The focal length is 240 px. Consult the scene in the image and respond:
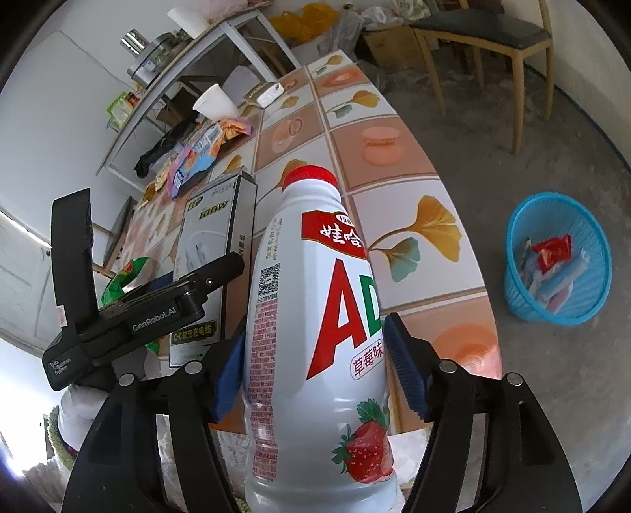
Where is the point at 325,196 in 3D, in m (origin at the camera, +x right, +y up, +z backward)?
(0.001, 0.034, -0.127)

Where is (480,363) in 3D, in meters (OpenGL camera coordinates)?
(0.088, -0.058, -0.107)

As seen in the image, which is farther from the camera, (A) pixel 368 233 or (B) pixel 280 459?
(A) pixel 368 233

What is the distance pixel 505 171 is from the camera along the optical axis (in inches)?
22.70

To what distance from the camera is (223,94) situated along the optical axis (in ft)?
1.208

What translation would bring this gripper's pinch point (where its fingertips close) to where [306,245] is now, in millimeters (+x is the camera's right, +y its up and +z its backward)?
(-8, 43, 29)

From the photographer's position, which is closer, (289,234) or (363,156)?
(289,234)

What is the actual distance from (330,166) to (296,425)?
0.630 ft

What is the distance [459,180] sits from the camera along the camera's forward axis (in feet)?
2.135

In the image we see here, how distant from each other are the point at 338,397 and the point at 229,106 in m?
0.513

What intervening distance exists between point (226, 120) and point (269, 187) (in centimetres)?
20.1

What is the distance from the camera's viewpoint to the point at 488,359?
10.6 centimetres

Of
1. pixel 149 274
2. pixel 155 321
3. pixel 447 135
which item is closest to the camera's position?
pixel 155 321

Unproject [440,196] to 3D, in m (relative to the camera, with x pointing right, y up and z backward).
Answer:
(0.087, 0.047, -0.161)

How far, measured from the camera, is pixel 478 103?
70.3 cm

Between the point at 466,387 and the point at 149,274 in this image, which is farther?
the point at 149,274

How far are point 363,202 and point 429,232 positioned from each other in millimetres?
51

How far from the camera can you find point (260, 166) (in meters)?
0.263

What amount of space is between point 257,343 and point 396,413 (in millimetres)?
80

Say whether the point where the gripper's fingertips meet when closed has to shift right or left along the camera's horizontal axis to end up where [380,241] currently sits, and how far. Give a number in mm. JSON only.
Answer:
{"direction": "right", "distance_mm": 35}

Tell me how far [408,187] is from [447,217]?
0.036 m

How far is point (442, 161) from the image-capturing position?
0.704 m

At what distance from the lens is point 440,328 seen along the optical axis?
0.388 feet

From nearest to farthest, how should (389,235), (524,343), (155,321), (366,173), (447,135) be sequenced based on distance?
(155,321), (389,235), (366,173), (524,343), (447,135)

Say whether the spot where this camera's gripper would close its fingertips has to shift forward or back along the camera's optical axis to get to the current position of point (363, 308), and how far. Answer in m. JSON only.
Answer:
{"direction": "back", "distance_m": 0.036}

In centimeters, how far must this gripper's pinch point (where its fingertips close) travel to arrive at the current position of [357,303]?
4.3

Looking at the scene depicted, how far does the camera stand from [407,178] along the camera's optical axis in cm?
17.1
